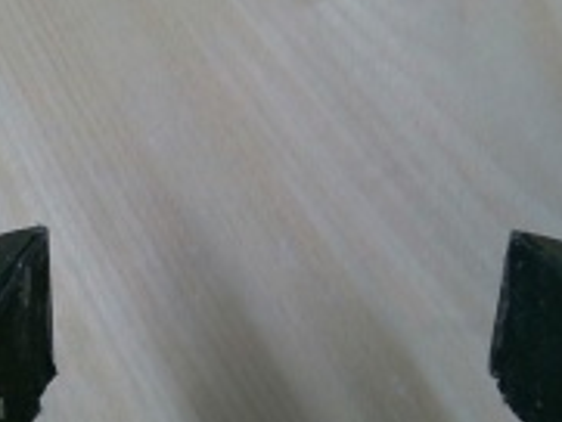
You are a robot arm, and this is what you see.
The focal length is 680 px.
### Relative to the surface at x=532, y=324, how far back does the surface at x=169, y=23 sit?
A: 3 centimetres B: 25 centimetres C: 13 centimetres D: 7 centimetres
D

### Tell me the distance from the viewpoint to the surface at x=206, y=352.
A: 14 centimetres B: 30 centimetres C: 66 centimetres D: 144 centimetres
A

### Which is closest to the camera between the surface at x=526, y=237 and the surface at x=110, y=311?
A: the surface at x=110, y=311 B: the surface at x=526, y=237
B

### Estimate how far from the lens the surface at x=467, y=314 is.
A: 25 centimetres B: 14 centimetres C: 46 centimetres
B

